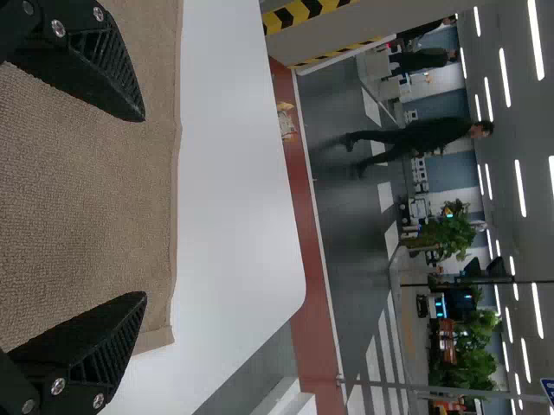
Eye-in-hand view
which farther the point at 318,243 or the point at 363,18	point at 318,243
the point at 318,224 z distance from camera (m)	3.18
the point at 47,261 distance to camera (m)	0.21
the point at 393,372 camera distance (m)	5.40
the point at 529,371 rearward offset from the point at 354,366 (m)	4.69
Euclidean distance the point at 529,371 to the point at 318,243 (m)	8.57
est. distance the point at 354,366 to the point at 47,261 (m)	3.91
